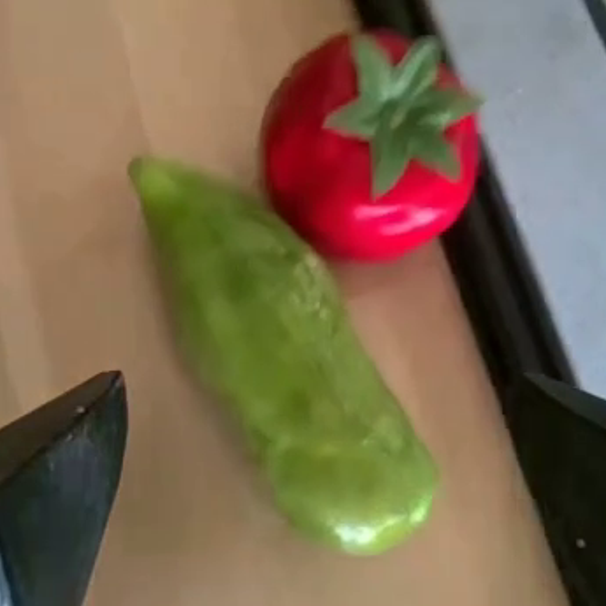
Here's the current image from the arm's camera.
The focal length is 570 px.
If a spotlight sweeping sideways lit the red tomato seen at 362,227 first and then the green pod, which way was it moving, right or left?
left
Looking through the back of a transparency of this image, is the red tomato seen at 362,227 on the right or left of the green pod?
left
